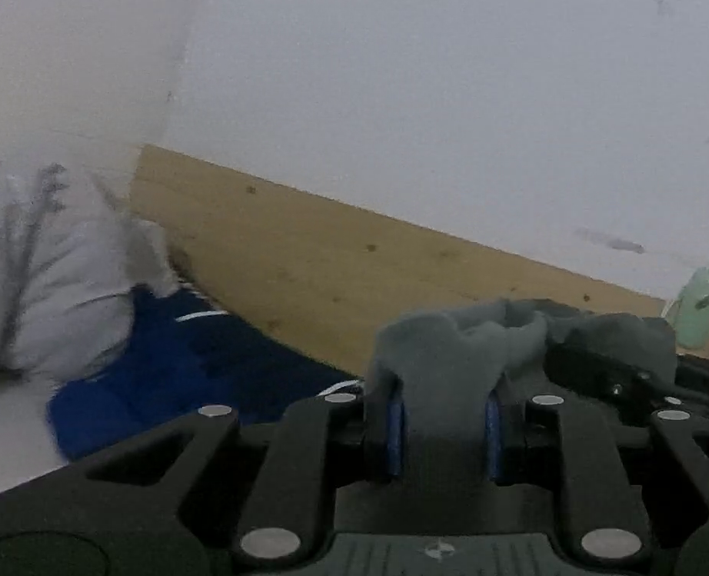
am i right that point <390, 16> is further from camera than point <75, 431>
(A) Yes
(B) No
(A) Yes
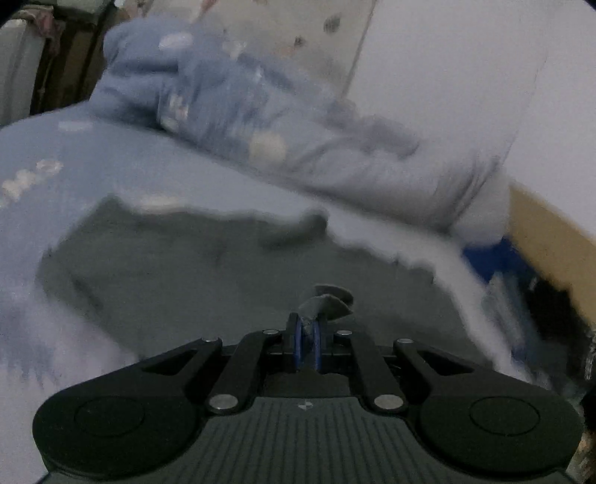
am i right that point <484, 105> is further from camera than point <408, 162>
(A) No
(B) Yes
(B) Yes
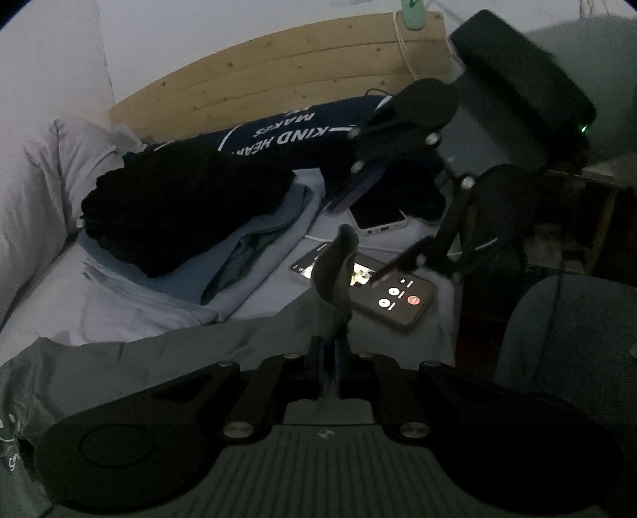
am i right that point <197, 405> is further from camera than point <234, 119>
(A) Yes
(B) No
(B) No
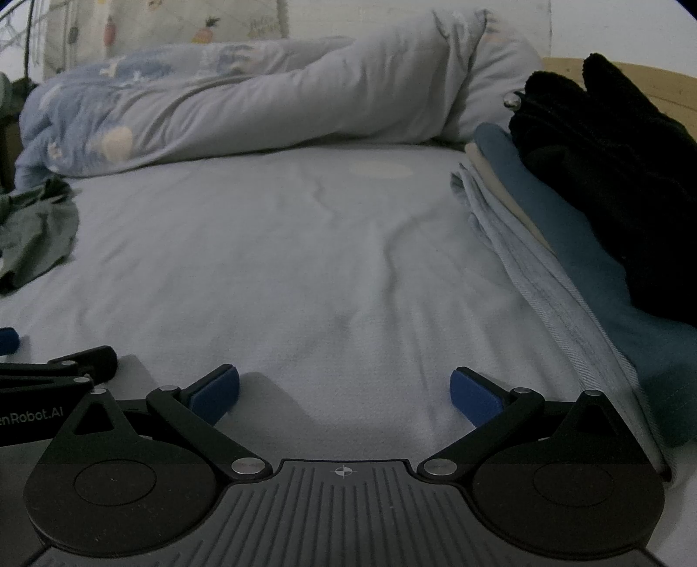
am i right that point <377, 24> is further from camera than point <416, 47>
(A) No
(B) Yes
(B) Yes
